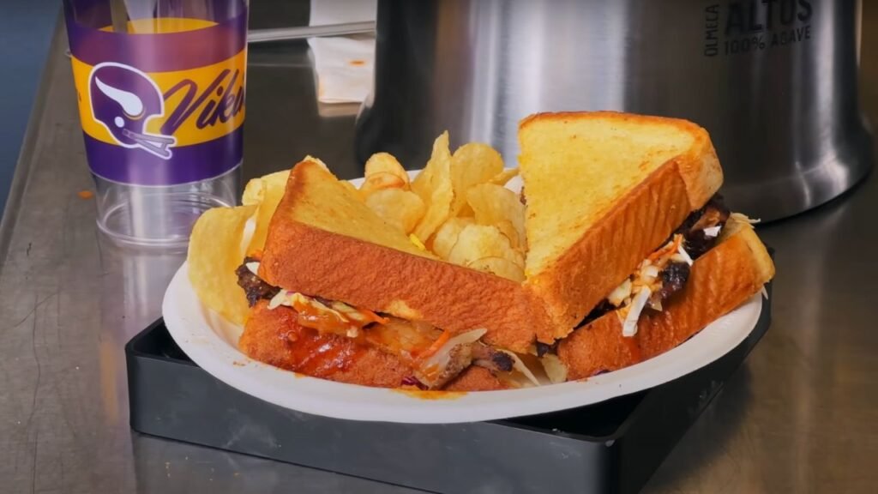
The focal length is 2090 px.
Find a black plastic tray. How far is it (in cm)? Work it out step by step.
Position in the image: (429, 449)
Opposite edges: (135, 414), (674, 440)
Apparent span = sqrt((674 - 135)^2 + (440 - 414)^2) = 540 px
True span: about 21.6 cm
Depth = focal length * true span / apparent span = 2090 * 21.6 / 540 = 83.6 cm
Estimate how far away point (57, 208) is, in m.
1.142
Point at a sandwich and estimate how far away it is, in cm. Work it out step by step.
Position in the image: (489, 319)
Opposite edges: (190, 271), (748, 222)
Apparent span = sqrt((748 - 190)^2 + (271 - 222)^2) = 560 px
True span: about 22.8 cm
Depth = focal length * true span / apparent span = 2090 * 22.8 / 560 = 85.1 cm
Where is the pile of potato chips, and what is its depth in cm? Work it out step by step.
Position in the image: (417, 208)
Opposite edges: (190, 248), (517, 198)
Apparent span = sqrt((517 - 190)^2 + (248 - 198)^2) = 331 px
True span: about 14.3 cm
Depth = focal length * true span / apparent span = 2090 * 14.3 / 331 = 90.3 cm
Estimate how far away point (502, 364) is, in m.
0.826
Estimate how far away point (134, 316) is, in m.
1.006
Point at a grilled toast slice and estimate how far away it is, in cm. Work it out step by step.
Position in the image: (386, 266)
Opposite edges: (272, 218), (551, 340)
Apparent span = sqrt((551 - 272)^2 + (340 - 218)^2) = 305 px
True span: about 12.2 cm
Depth = focal length * true span / apparent span = 2090 * 12.2 / 305 = 83.6 cm
